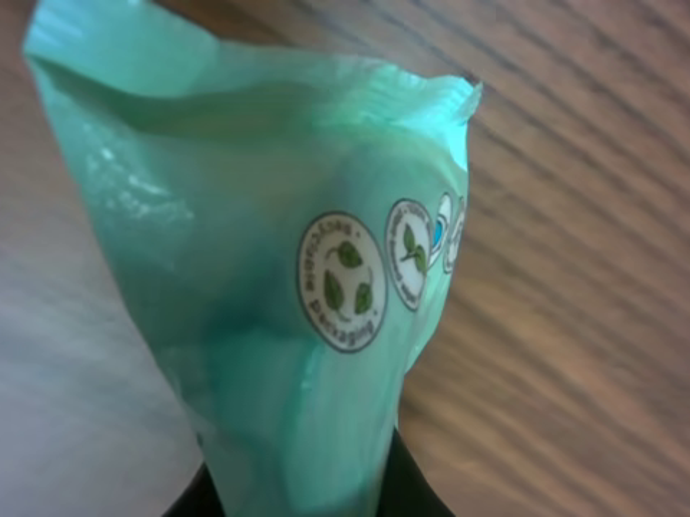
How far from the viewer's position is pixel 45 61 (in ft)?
0.256

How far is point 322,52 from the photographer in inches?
3.54

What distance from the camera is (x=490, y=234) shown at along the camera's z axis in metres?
0.115

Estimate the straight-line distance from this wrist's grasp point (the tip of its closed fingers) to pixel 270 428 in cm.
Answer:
3.5

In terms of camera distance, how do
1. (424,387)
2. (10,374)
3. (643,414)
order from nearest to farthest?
(10,374), (424,387), (643,414)

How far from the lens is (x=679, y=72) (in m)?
0.113

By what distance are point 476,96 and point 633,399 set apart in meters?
0.108

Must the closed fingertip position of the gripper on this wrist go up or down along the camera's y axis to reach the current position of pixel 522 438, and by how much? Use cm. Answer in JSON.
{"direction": "down", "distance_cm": 1.9}

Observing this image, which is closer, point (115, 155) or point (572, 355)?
point (115, 155)

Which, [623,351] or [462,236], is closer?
[462,236]

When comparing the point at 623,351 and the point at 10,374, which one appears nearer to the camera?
the point at 10,374

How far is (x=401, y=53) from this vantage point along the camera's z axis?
3.75 inches

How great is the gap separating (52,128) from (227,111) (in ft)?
0.108

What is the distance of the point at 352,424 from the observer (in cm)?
6.6

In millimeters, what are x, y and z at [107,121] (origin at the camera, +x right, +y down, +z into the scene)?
(-42, -24, 79)

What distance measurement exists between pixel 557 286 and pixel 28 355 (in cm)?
12.9

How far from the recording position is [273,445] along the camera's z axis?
0.061 m

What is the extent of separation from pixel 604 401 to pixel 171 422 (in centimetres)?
12.4

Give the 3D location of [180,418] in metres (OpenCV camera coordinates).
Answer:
(-0.041, 0.039, 0.112)

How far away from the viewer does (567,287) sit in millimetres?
126

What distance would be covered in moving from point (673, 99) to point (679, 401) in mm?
94

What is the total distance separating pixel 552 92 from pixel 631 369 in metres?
0.087

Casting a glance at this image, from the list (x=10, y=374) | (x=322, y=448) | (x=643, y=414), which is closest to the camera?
(x=322, y=448)

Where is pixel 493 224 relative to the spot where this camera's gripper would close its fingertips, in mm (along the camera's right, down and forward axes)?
(43, -43, 20)

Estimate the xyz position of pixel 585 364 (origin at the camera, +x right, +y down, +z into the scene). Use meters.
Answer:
(0.068, 0.030, 0.138)

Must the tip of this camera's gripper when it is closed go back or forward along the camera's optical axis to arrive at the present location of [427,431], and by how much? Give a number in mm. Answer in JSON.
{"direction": "forward", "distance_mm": 38}

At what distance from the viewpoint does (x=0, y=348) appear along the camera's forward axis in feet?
0.310
